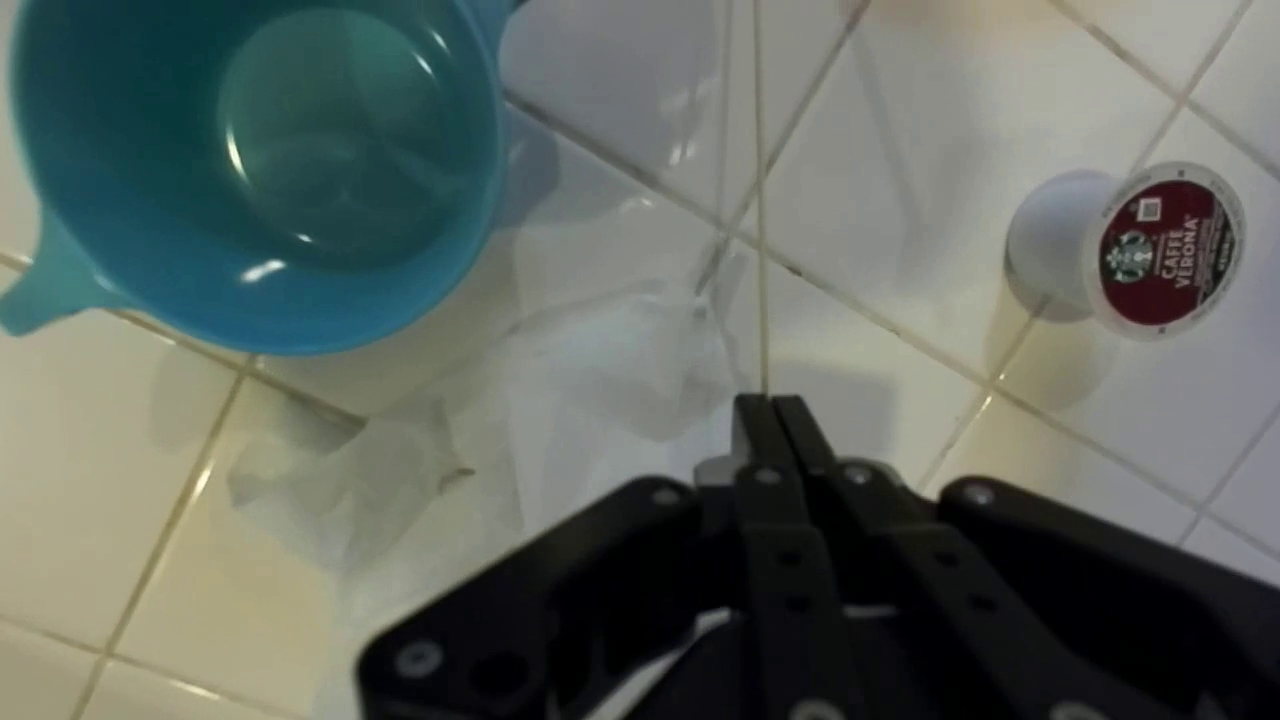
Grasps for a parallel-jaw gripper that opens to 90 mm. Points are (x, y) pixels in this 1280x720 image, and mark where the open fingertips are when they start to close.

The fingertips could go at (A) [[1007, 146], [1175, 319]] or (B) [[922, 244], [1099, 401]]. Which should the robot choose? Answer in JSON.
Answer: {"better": "A", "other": "slips"}

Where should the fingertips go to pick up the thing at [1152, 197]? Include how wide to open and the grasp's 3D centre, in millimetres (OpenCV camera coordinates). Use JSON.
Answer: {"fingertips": [[1058, 351], [1125, 126]], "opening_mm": 72, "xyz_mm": [142, -37, 232]}

